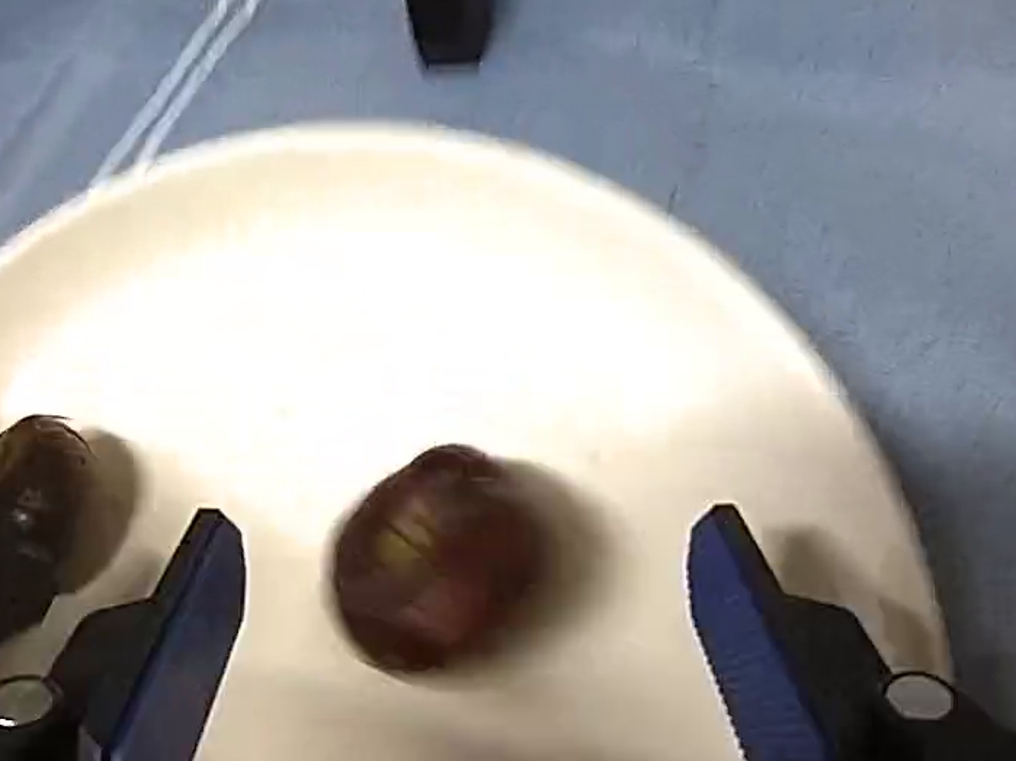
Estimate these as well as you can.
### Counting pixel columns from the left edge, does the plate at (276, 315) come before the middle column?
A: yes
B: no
A

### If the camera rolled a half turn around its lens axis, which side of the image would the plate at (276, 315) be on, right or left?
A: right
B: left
A

